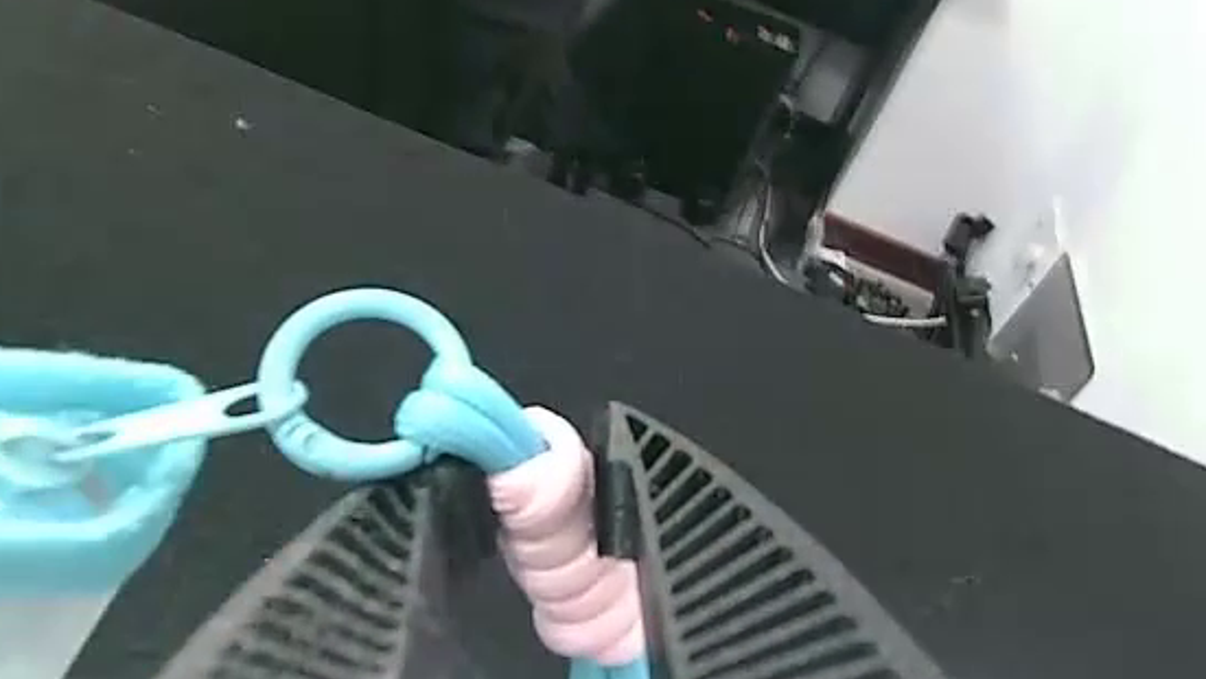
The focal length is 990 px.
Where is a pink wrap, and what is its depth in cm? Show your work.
Position in the image: (563, 570)
Edges: (530, 463), (610, 665)
Size in the image = sqrt((610 - 530)^2 + (665 - 463)^2) = 217 px
Physical size: about 2.9 cm
Depth = focal length * physical size / size in the image = 990 * 2.9 / 217 = 13.2 cm
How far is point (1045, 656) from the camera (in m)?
0.365
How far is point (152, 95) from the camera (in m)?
0.466
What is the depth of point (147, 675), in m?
0.283
